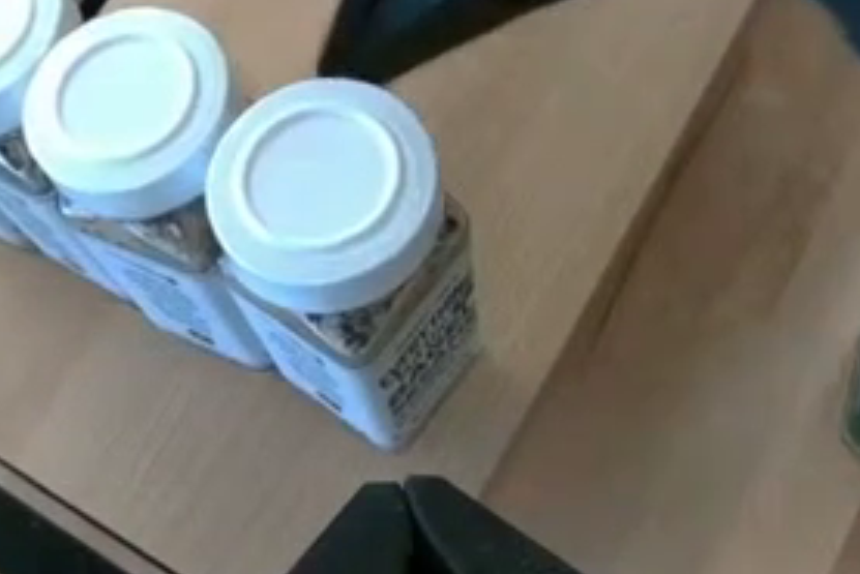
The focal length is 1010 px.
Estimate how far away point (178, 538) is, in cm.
28.1
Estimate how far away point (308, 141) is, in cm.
19.1
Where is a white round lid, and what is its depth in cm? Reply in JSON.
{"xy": [324, 172], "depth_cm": 18.8}
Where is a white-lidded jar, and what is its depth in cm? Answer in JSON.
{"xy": [128, 100], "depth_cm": 20.2}
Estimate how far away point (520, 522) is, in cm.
30.8
